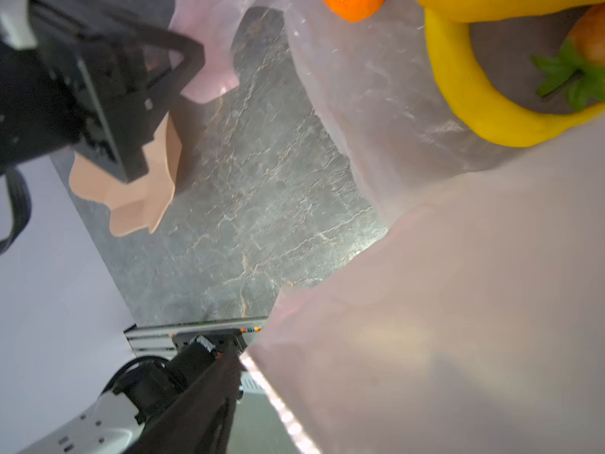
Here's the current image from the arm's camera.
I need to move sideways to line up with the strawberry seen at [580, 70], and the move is 6.0 inches to the right.
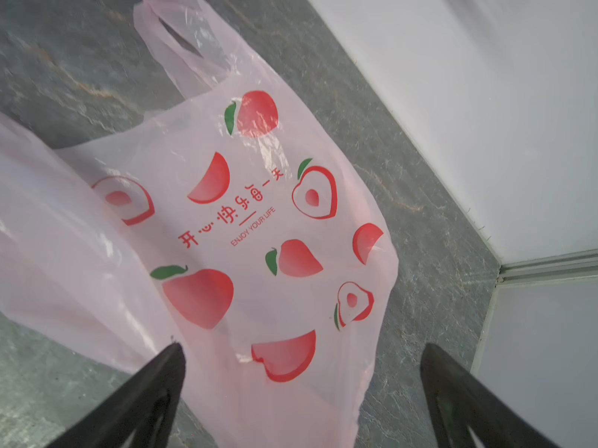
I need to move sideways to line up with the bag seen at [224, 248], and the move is 3.3 inches to the left.
